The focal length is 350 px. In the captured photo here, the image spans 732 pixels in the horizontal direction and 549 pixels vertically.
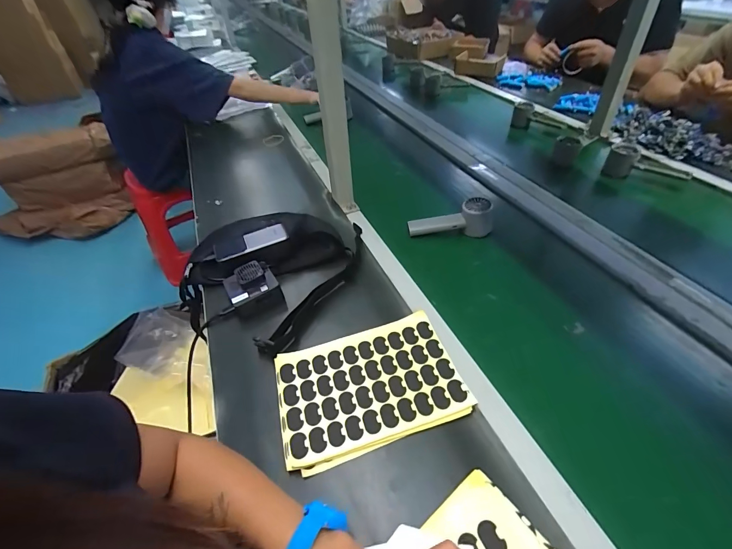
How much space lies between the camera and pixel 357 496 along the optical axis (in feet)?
1.21

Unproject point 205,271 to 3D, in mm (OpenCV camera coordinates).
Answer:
(-287, -5, 617)

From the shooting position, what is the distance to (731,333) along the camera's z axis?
18.48 inches

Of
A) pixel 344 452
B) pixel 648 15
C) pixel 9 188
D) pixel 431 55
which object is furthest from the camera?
pixel 9 188

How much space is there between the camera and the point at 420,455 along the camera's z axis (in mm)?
389

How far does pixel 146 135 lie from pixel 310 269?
1.05 meters

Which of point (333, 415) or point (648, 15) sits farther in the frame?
point (648, 15)

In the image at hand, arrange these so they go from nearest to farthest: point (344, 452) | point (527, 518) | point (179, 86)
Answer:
1. point (527, 518)
2. point (344, 452)
3. point (179, 86)

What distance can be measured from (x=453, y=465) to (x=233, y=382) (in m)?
0.31

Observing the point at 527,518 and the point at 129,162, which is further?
the point at 129,162

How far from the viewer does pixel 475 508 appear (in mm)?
340

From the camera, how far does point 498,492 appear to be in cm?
34.9

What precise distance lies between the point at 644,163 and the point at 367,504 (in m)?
0.88

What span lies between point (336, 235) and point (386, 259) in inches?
3.98

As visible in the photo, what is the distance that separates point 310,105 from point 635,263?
1.00 m

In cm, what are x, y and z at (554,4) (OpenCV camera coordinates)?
(79.9, -114.5, 147.0)

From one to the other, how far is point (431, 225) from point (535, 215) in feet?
0.69

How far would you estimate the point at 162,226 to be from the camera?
5.444ft

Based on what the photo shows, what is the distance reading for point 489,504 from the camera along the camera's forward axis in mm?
341

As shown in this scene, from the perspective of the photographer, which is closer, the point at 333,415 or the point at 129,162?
the point at 333,415

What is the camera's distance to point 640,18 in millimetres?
776

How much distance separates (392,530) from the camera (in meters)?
0.34

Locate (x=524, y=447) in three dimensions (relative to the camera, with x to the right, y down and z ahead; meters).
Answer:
(0.177, 0.194, 0.387)
